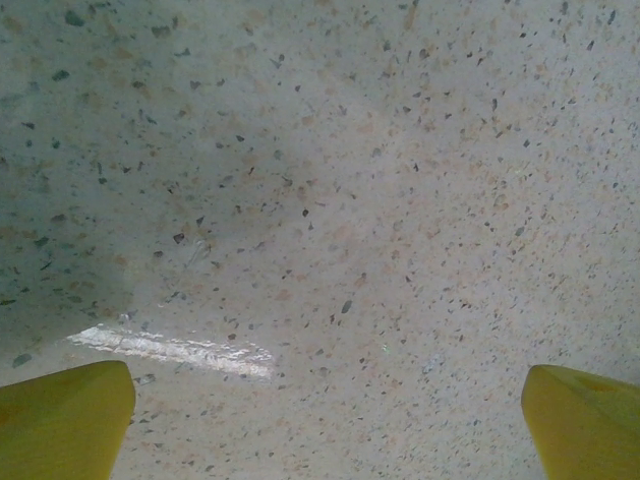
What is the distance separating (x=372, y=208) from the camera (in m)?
0.13

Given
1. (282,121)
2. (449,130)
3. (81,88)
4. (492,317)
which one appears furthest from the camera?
(492,317)

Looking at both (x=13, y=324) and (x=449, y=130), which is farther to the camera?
(x=449, y=130)

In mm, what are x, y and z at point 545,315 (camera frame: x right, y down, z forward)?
(119, 40, 207)

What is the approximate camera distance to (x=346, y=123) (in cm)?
11.3

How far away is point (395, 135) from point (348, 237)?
0.04 meters

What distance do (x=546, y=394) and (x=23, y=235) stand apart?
0.12 meters

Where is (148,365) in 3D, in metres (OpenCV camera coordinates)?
(-0.051, 0.037, 0.116)

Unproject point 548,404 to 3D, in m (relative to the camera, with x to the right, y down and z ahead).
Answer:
(0.049, 0.035, 0.083)

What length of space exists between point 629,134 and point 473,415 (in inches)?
6.26

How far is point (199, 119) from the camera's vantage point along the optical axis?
0.10m

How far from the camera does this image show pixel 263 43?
95 millimetres

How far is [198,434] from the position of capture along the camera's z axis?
13.5 cm

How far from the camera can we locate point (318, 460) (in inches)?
6.71

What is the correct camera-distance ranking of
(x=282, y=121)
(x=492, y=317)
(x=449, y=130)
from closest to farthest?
(x=282, y=121), (x=449, y=130), (x=492, y=317)

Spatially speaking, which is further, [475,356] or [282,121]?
[475,356]

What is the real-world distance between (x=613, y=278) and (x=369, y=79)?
203 mm

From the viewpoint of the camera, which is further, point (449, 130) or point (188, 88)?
point (449, 130)

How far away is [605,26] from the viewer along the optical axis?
0.467ft

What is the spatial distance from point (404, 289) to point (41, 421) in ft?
0.38

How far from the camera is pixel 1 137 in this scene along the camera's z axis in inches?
3.16

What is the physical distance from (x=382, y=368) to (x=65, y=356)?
0.372 ft

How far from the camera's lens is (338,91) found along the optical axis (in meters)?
0.11
